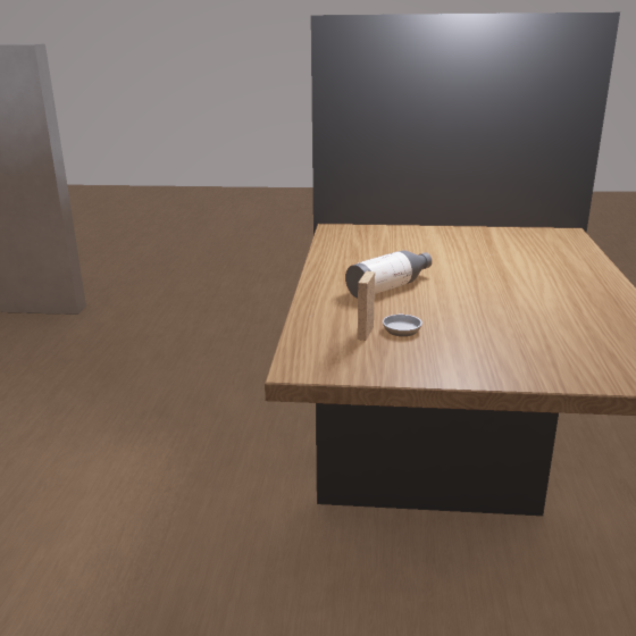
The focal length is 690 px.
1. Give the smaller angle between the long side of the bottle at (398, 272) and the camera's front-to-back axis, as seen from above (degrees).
approx. 51°
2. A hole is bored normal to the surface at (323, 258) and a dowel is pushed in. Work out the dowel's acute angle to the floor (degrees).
approx. 90°
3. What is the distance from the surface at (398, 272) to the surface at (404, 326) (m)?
approx. 0.157 m
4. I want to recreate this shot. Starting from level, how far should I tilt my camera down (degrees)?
approx. 24°
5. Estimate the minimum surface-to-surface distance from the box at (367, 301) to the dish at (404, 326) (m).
approx. 0.015 m
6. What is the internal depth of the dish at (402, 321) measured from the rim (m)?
approx. 0.011 m
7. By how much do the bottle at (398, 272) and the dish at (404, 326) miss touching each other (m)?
approx. 0.092 m
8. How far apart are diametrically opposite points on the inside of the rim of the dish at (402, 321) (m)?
approx. 0.058 m
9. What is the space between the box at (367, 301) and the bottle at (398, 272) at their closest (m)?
approx. 0.097 m
